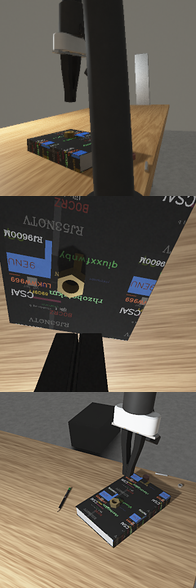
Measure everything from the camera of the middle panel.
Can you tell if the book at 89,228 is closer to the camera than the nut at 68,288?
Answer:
Yes.
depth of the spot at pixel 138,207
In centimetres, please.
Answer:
14.8
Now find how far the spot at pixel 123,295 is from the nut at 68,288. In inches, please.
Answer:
2.4
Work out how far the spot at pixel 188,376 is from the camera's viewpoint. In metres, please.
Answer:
0.384
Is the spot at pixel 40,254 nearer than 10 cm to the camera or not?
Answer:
No.
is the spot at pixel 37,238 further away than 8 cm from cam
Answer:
Yes.
